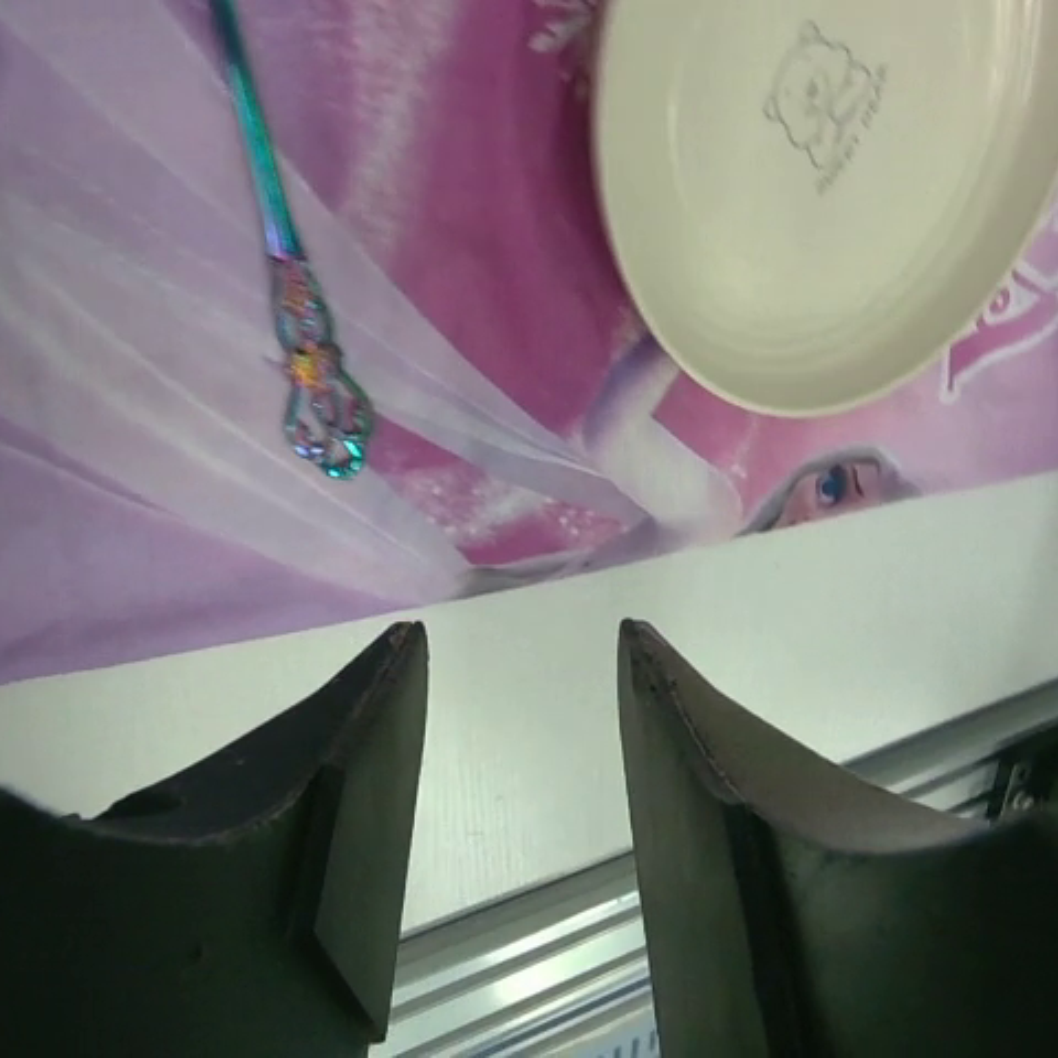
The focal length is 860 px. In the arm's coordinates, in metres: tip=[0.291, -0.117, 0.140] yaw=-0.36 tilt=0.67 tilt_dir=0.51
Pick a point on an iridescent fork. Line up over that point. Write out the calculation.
Iridescent fork: at (329, 419)
Spot straight below the gripper: (332, 461)
Offset right in the picture ≈ 0.000 m
Offset up in the picture ≈ 0.013 m
Picture right, in the arm's axes = (cos(yaw), sin(yaw)) = (cos(-0.36), sin(-0.36)) = (0.936, -0.352)
Picture up, in the arm's axes = (-sin(yaw), cos(yaw)) = (0.352, 0.936)
Move = offset right · picture right + offset up · picture up = 0.000 · (0.936, -0.352) + 0.013 · (0.352, 0.936) = (0.005, 0.012) m
New position = tip + move = (0.291, -0.117) + (0.005, 0.012) = (0.296, -0.105) m
Length of the move = √(0.005² + 0.012²) = 0.013 m
Lined up to begin with (within 0.02 m)? 0.013 < 0.02, so yes
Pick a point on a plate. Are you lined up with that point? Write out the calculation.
Plate: at (827, 170)
Spot straight below the gripper: (332, 461)
Offset right in the picture ≈ 0.174 m
Offset up in the picture ≈ 0.079 m
Picture right, in the arm's axes = (cos(yaw), sin(yaw)) = (cos(-0.36), sin(-0.36)) = (0.936, -0.352)
Picture up, in the arm's axes = (-sin(yaw), cos(yaw)) = (0.352, 0.936)
Move = offset right · picture right + offset up · picture up = 0.174 · (0.936, -0.352) + 0.079 · (0.352, 0.936) = (0.191, 0.013) m
New position = tip + move = (0.291, -0.117) + (0.191, 0.013) = (0.482, -0.104) m
Length of the move = √(0.191² + 0.013²) = 0.191 m
Lined up (within 0.02 m)? 0.191 ≥ 0.02, so no
